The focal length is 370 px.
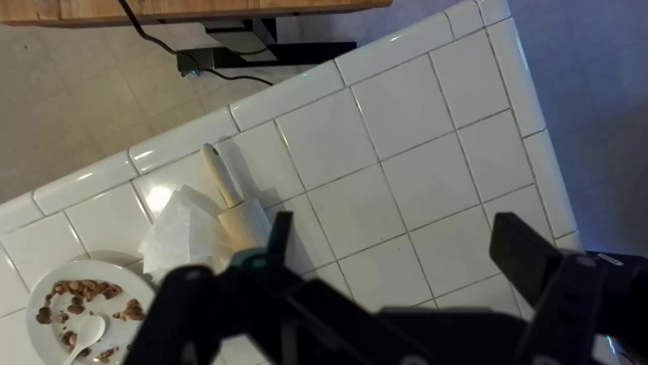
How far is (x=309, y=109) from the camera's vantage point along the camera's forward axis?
1.672ft

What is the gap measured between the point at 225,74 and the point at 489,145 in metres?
1.058

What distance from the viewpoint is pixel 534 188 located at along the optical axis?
0.531 m

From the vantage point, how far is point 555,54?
1.298 meters

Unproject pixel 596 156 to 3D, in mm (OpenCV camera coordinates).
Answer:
(990, -96, 1361)

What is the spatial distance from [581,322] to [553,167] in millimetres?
516

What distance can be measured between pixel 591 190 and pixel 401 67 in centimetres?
126.9

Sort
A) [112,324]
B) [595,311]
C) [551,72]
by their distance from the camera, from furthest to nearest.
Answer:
[551,72]
[112,324]
[595,311]

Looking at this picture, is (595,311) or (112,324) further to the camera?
(112,324)

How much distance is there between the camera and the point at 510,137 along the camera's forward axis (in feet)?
1.695

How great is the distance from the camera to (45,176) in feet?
4.650

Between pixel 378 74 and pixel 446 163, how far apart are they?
15.7cm

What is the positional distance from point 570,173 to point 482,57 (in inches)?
44.40

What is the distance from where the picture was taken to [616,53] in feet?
4.240

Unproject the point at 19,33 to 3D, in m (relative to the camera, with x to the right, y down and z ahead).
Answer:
(-1.083, -0.529, 1.318)

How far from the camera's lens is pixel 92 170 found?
0.530m

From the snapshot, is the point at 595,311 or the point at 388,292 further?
the point at 388,292

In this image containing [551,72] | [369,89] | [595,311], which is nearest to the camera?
[595,311]

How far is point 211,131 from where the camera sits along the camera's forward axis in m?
0.516

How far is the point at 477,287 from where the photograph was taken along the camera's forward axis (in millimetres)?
561

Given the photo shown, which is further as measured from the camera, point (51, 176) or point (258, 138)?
point (51, 176)

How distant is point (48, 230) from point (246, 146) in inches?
12.71

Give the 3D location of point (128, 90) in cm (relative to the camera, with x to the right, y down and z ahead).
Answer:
(-71.2, -33.5, 134.6)
